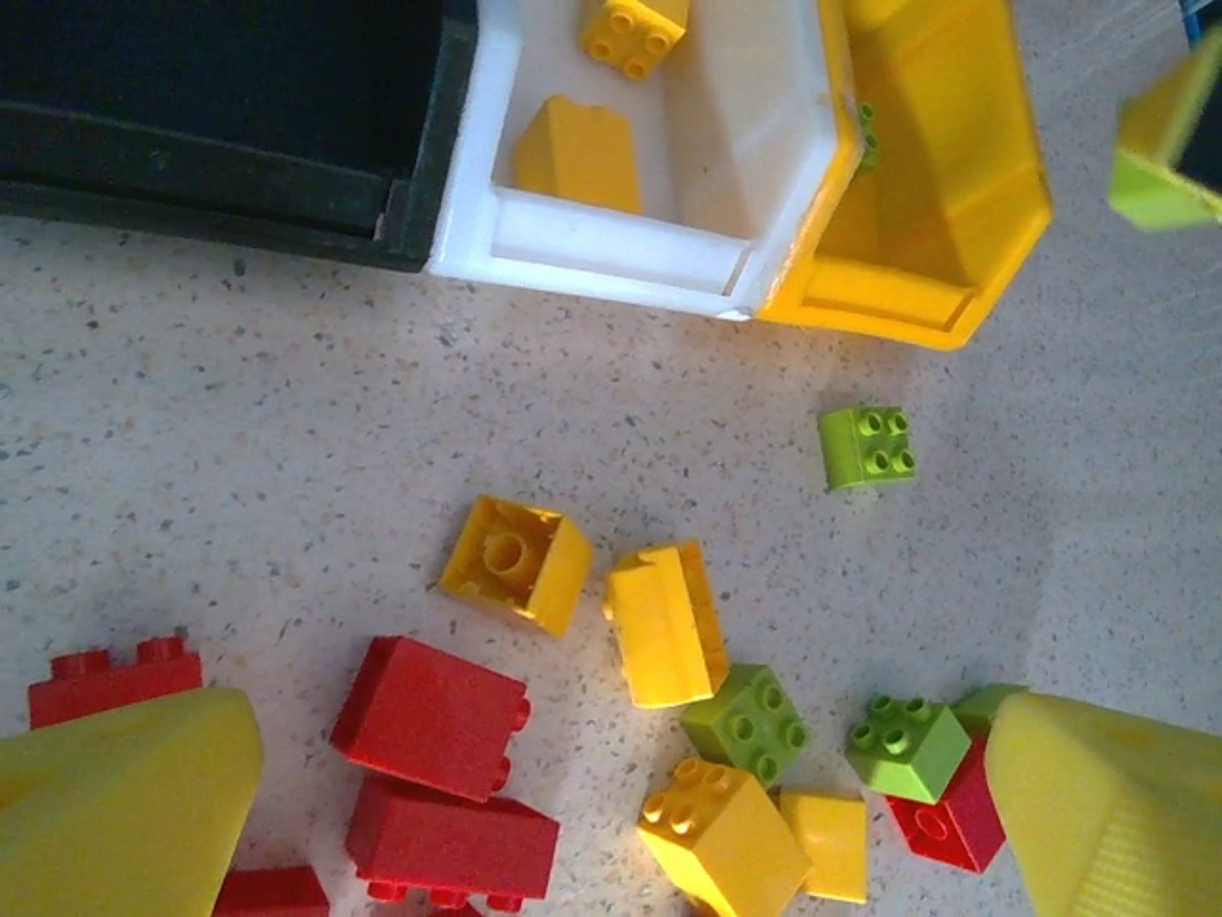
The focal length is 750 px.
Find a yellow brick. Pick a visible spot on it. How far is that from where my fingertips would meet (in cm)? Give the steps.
Where the fingertips would meet: pixel (621, 730), depth ≈ 9.3 cm
Yellow brick: pixel (659, 597), depth ≈ 22.9 cm
Ahead = object depth - fingertip depth = 22.9 - 9.3 = 13.6 cm
Right of the fingertips ≈ 1.4 cm
Down from the fingertips ≈ 0.9 cm
Straight-line distance = √(ahead² + right² + down²) = √(13.6² + 1.4² + 0.9²) = 13.7 cm
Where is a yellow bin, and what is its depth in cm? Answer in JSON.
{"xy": [930, 234], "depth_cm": 33.7}
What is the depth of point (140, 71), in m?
0.213
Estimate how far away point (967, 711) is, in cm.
31.1
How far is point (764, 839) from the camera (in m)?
0.229
